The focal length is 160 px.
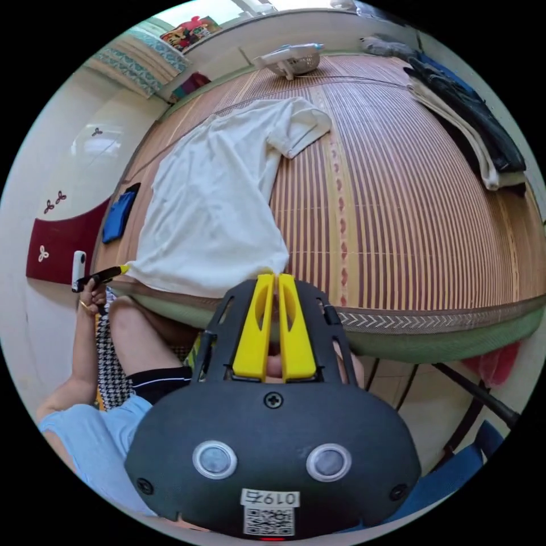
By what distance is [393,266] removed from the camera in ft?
0.64

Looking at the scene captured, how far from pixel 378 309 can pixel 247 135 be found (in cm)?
50.0

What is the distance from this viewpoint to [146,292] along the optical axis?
43.1 centimetres

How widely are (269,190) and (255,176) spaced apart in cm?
5.6

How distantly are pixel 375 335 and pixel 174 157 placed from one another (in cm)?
80.4

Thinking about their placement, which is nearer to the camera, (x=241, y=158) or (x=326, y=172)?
(x=326, y=172)

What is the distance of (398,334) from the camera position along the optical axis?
18.1cm

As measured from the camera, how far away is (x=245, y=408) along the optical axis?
42 millimetres

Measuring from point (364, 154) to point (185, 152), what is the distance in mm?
572

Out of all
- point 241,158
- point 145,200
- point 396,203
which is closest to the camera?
point 396,203

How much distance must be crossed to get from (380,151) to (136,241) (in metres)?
0.81

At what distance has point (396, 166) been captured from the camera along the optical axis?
0.20 m

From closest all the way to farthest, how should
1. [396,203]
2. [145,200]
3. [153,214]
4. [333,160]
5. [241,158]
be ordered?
[396,203]
[333,160]
[241,158]
[153,214]
[145,200]

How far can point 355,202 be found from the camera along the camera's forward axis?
0.23 m

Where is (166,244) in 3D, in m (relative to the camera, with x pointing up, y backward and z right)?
(0.093, -0.389, -0.309)

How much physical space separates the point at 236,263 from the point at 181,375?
1.609 ft

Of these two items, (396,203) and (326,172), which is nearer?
(396,203)

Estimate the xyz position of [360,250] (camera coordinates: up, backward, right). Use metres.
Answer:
(0.039, -0.217, 0.128)

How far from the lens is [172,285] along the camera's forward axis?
372 mm

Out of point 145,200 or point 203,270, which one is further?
point 145,200

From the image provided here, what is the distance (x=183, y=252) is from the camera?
0.36 m

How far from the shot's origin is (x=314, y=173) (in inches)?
10.19

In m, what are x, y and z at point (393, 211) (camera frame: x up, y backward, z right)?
(0.104, -0.200, 0.188)
